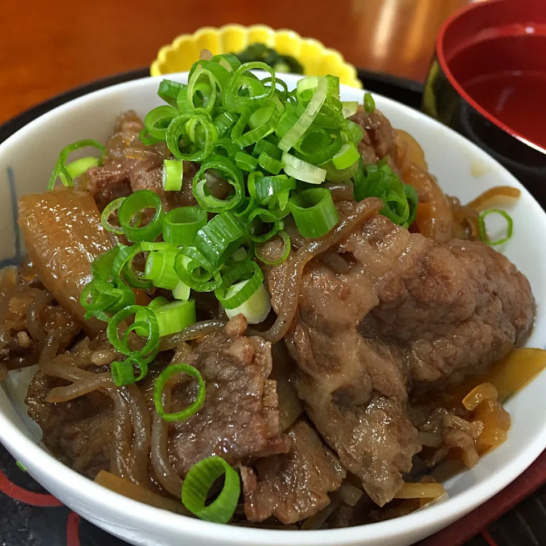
- depth of the chopped green onion seen at column 305, row 116
Reply in plain English.
- About 187 millimetres.
- Which is closest to the camera between the yellow scalloped dish seen at column 250, row 36 and the green onion garnish seen at column 229, row 197? Reply in plain English.
- The green onion garnish is closest.
- Is the distance from the camera to the spot at column 15, row 280 smaller than the distance from the camera to the spot at column 189, row 458?
- no
- quick q: the sliced beef seen at column 397, row 339 under 410 millimetres from the cam?
- yes
- What's the camera depth reading for the spot at column 483, row 374? Reply in plain English.
- Roughly 205 millimetres from the viewpoint.
